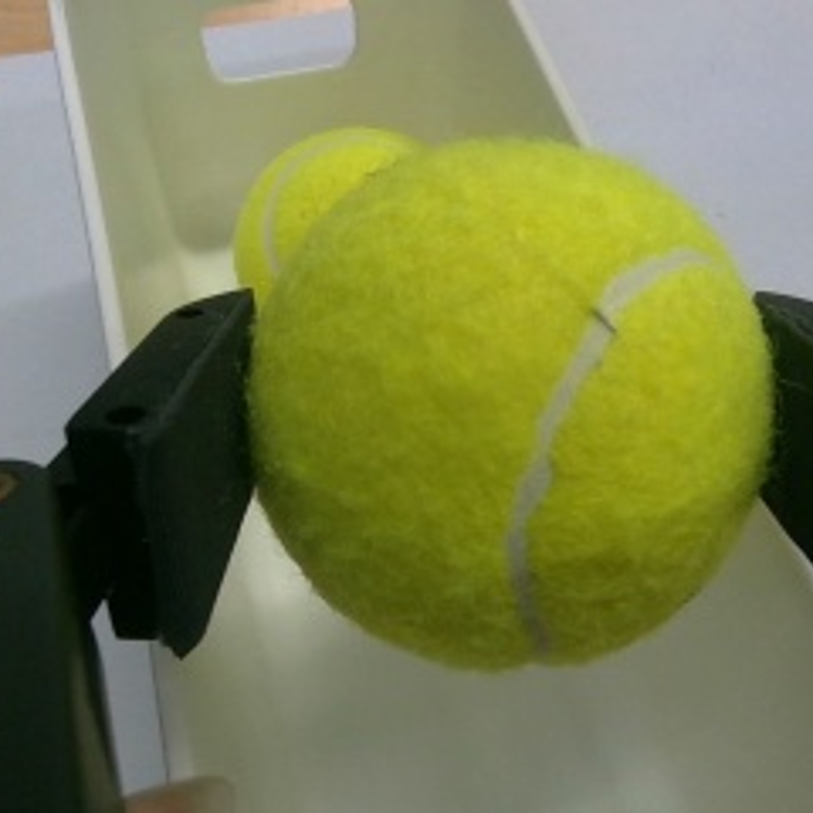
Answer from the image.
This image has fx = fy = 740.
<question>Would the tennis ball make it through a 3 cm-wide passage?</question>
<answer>No.</answer>
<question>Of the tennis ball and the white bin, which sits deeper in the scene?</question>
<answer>white bin</answer>
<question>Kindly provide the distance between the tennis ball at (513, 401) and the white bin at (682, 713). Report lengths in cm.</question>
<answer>12.5</answer>
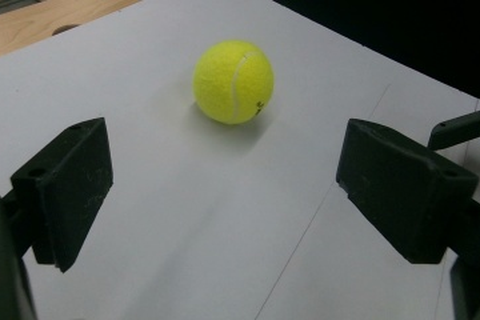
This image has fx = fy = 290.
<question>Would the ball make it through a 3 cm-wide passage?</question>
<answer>No.</answer>
